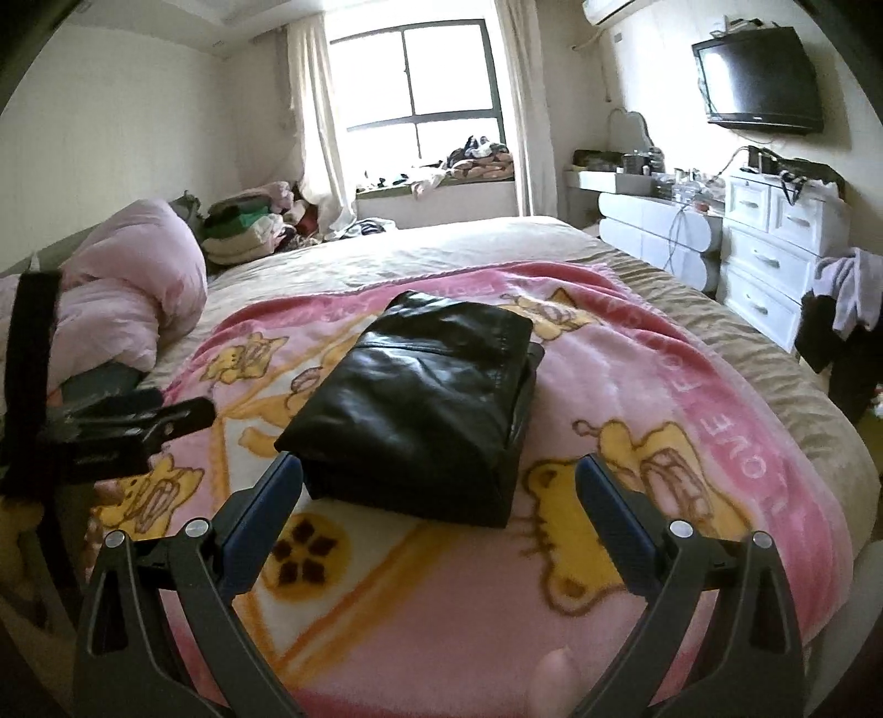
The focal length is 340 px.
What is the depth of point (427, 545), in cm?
24.3
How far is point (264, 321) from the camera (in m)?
0.772
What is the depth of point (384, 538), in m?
0.254
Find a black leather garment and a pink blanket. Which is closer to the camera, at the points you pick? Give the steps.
Black leather garment: at (420, 404), depth ≈ 26.9 cm
Pink blanket: at (635, 387), depth ≈ 36.1 cm
Comparison: 26.9 < 36.1
Closer to the camera: black leather garment
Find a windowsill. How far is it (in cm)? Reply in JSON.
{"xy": [437, 185], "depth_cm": 262.5}
